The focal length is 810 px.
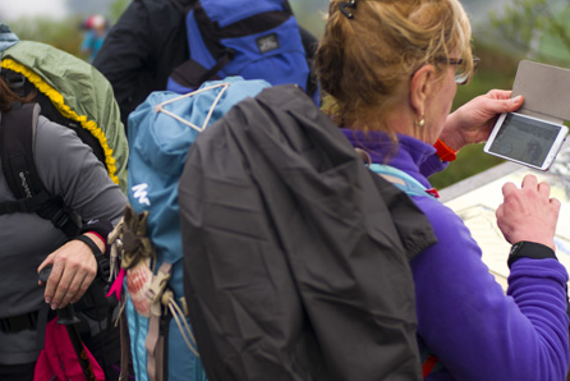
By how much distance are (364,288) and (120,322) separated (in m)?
0.86

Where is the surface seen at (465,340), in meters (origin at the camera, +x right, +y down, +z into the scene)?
(0.33, 0.27, 1.52)

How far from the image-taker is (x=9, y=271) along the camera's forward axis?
2527 mm

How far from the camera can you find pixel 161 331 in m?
1.61

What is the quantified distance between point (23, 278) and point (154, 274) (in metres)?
1.10

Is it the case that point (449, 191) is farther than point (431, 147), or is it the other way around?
point (449, 191)

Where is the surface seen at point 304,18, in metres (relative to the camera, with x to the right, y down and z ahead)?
(0.53, -4.79, 22.40)

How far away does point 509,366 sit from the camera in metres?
1.53

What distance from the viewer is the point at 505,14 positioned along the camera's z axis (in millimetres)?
7782

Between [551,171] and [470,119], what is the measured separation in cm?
133

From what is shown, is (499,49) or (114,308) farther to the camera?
(499,49)

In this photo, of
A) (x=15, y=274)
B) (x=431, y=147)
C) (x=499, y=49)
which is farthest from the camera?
(x=499, y=49)

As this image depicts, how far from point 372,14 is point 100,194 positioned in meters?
1.17

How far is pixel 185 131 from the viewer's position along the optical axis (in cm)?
160

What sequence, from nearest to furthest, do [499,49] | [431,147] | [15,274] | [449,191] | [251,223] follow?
[251,223], [431,147], [15,274], [449,191], [499,49]

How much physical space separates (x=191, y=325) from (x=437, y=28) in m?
0.77

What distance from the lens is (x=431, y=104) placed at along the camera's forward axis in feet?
5.63

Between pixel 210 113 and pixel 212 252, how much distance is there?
1.22ft

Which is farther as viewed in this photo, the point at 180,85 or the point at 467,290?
the point at 180,85

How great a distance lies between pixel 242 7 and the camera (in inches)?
158

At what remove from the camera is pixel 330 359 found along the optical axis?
138 cm

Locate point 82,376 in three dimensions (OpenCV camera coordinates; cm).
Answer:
(-64, 58, 252)

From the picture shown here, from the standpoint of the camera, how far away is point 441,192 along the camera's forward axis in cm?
325
